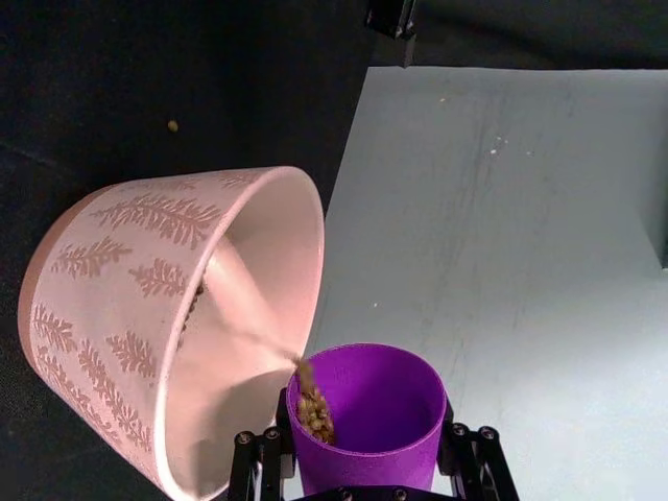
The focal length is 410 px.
Q: depth check: the cup at pixel column 382, row 419 vs the surface at column 268, row 316, which is farther
A: The surface at column 268, row 316 is further.
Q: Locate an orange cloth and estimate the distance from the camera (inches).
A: I can't tell, because I don't see any orange cloth.
